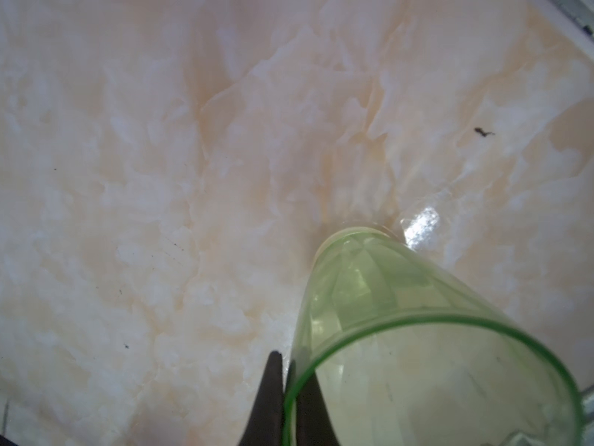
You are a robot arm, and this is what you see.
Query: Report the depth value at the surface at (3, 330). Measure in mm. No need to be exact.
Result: About 218 millimeters
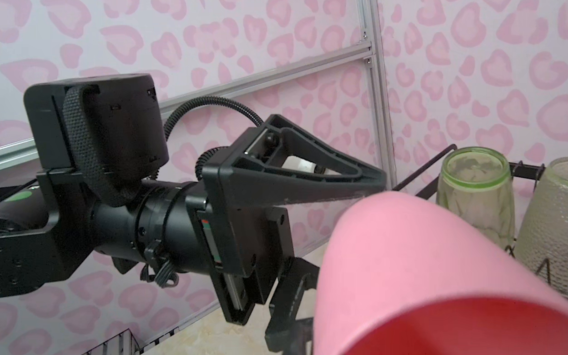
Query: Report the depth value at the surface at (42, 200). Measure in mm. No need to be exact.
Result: About 228 millimeters
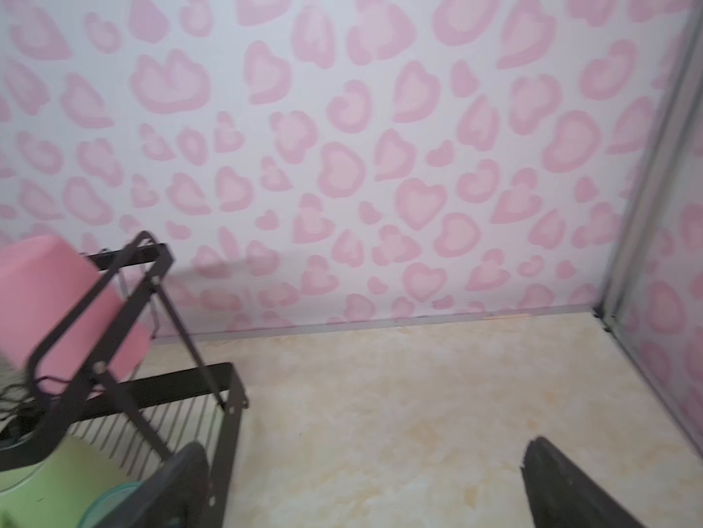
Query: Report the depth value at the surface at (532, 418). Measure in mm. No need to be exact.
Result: About 386 millimeters
